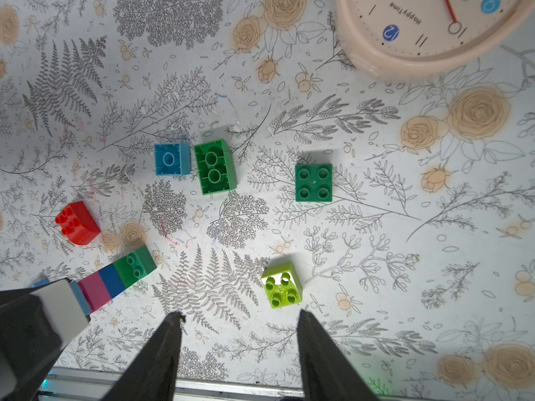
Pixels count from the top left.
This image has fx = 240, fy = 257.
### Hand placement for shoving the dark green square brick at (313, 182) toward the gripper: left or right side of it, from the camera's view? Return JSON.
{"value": "right"}

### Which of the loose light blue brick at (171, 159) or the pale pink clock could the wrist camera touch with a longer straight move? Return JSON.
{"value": "the loose light blue brick"}

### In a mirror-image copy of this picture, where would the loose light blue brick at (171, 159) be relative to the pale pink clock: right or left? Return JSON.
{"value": "right"}

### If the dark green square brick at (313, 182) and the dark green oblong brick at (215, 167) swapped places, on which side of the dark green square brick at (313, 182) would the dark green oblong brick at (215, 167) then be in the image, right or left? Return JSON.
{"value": "right"}

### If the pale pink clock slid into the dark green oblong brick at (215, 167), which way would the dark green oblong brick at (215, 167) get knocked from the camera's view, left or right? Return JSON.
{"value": "left"}

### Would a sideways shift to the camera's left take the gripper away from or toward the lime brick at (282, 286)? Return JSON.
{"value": "away from"}

